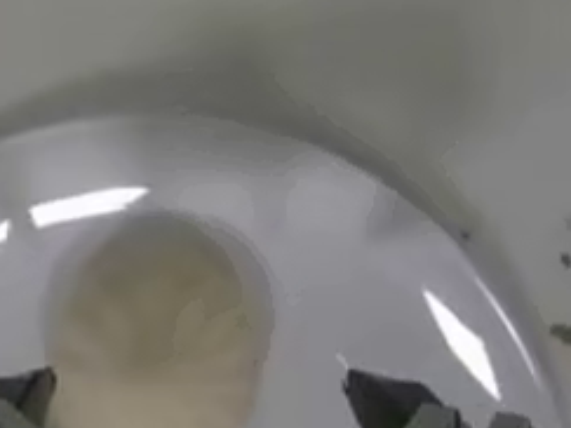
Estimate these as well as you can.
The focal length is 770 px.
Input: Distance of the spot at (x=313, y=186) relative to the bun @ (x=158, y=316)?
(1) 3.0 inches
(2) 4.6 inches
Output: (1) 3.0 inches
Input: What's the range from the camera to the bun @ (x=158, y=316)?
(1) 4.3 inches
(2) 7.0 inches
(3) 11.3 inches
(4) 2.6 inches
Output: (3) 11.3 inches
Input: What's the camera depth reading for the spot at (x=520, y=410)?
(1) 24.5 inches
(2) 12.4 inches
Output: (2) 12.4 inches
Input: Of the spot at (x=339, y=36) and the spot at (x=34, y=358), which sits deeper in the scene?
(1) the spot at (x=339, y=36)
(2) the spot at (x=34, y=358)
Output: (1) the spot at (x=339, y=36)
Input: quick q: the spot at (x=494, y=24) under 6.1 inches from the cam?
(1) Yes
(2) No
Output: (2) No
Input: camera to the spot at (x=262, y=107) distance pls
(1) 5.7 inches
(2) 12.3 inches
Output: (2) 12.3 inches
